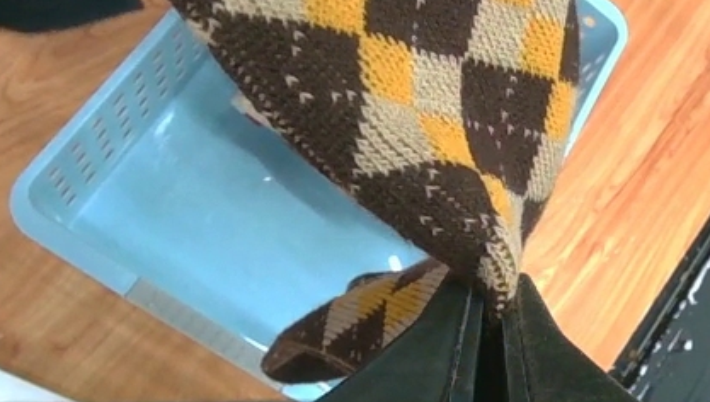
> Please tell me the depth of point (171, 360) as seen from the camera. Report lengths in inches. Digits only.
16.5
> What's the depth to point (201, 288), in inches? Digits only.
16.8
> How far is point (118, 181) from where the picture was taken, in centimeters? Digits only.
43.2
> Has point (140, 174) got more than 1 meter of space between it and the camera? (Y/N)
N.
